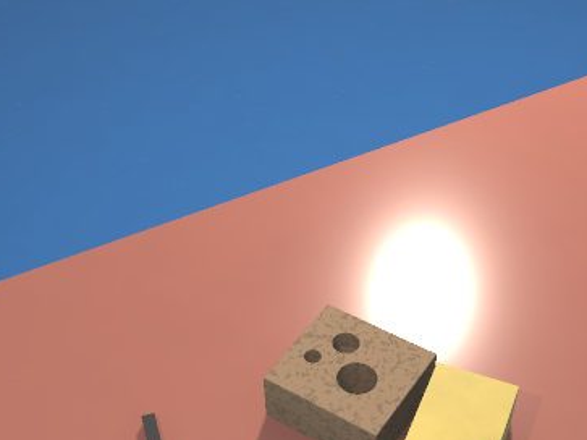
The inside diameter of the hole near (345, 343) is 0.02 meters.
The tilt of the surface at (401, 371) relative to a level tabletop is 0 degrees.
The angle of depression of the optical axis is 42 degrees.
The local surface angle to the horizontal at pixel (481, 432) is 0 degrees.
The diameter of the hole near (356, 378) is 0.03 meters.
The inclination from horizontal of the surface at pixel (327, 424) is 90 degrees.
